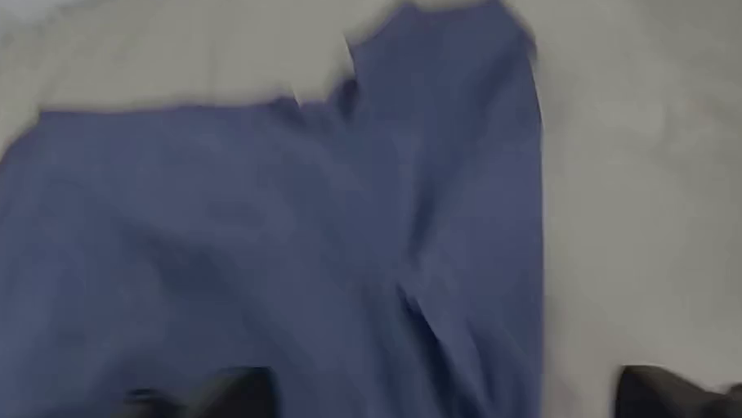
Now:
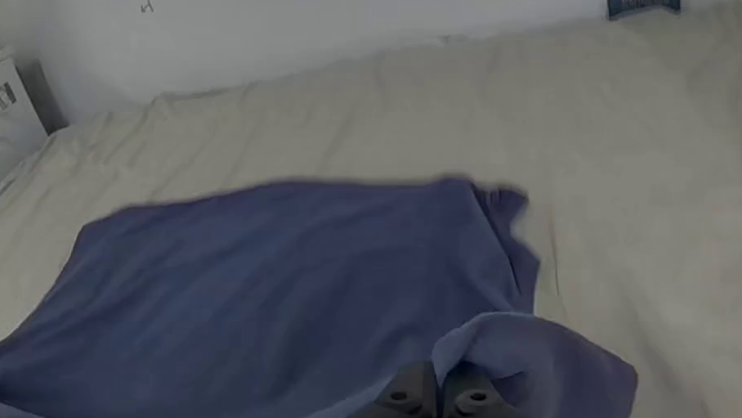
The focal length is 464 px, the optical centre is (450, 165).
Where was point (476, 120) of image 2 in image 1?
out of view
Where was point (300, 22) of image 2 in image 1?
out of view
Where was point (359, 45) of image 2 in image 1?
out of view
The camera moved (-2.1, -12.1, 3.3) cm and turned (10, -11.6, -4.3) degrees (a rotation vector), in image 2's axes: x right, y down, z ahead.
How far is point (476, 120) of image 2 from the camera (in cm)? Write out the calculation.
In image 1: out of view, so can't triangulate
Depth ≈ 62.8 cm
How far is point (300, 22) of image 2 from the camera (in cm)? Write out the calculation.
In image 1: out of view, so can't triangulate
Depth ≈ 109.2 cm
